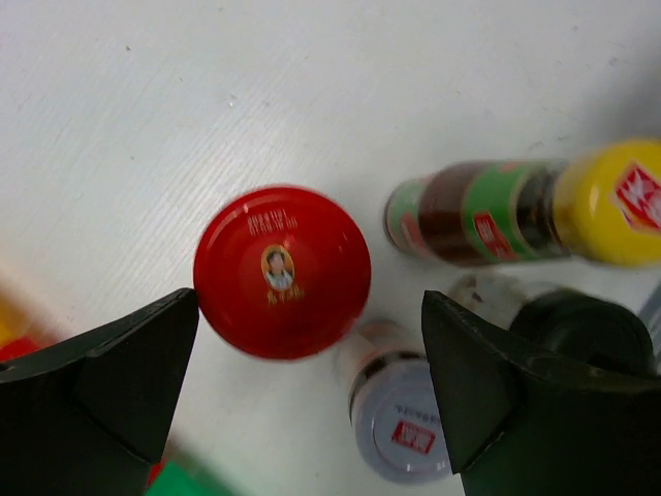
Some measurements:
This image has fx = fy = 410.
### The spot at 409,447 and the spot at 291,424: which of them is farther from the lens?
I'd go with the spot at 291,424.

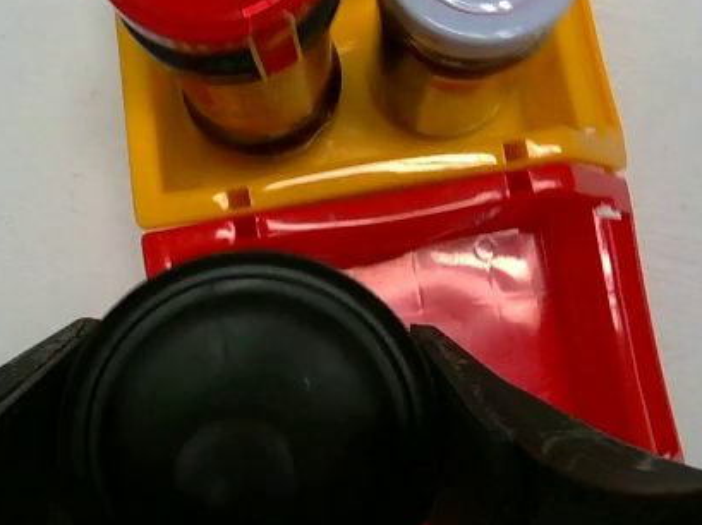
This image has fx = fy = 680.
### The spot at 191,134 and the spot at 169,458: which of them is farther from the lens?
I'd go with the spot at 191,134.

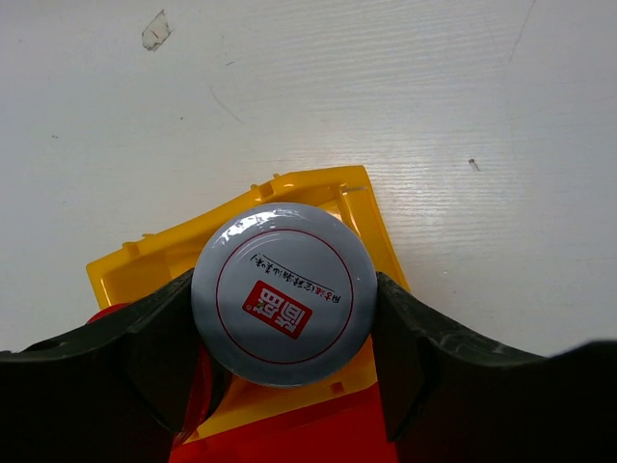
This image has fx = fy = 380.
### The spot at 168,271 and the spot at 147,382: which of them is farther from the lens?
I'd go with the spot at 168,271.

